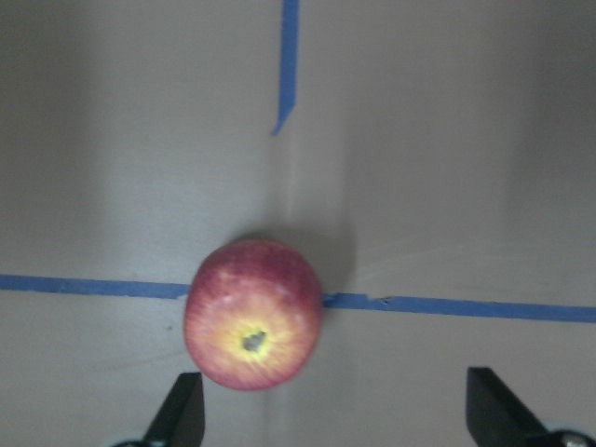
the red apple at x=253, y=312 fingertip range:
6.7 centimetres
